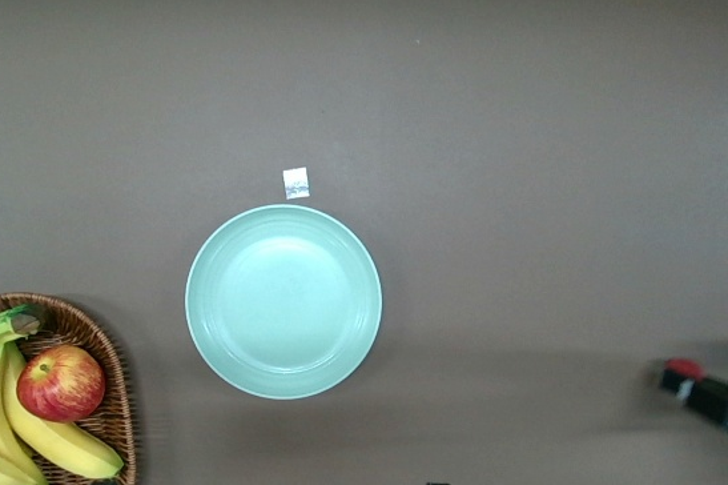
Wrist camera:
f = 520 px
The location of the plate near 282,283: how do I move the small white tag near 294,176 there, using the camera's left/right, up/down and forward/back?

1.3 centimeters to the left, 11.0 centimeters down, 0.4 centimeters forward

Is the plate near 282,283 narrow enough to fit between gripper fingers that open to 50 centimeters?

Yes

